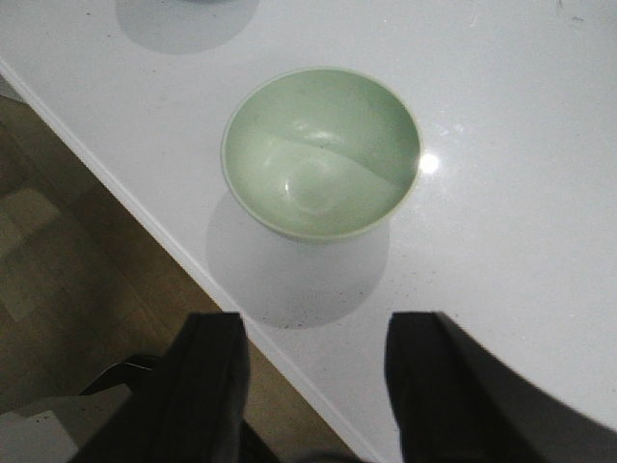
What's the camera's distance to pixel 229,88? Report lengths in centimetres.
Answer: around 41.5 cm
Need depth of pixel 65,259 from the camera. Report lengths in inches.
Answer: around 50.3 in
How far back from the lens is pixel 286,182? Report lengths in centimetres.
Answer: around 35.6 cm
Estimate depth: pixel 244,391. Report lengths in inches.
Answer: around 4.2 in
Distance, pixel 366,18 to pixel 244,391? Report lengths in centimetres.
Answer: around 41.1 cm
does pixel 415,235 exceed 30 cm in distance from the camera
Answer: yes
